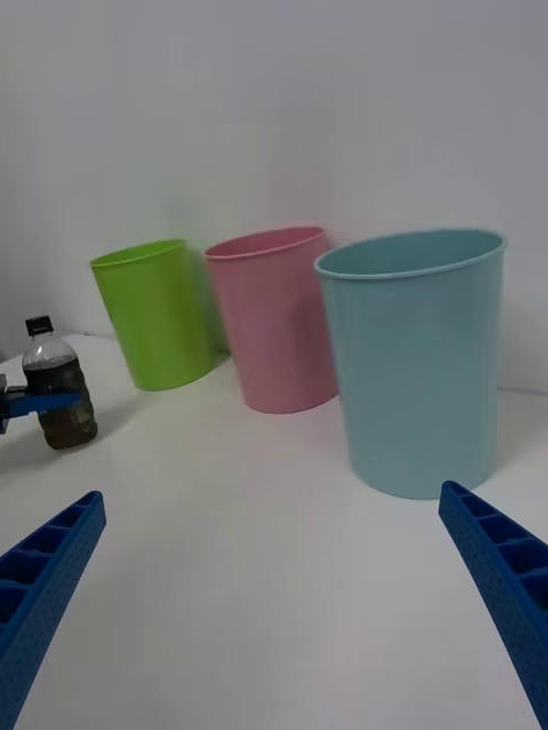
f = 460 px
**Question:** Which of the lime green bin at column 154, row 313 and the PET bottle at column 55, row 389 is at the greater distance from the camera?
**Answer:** It's the lime green bin.

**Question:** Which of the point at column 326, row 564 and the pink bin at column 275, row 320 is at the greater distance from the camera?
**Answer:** It's the pink bin at column 275, row 320.

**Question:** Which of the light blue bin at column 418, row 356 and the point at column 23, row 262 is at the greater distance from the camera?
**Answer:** It's the point at column 23, row 262.

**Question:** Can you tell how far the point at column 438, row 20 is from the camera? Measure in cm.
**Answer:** Roughly 40.7 cm.

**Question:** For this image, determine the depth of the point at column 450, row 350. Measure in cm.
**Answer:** 34.5 cm or so.

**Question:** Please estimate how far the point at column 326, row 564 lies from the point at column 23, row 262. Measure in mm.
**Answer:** It's about 1039 mm.

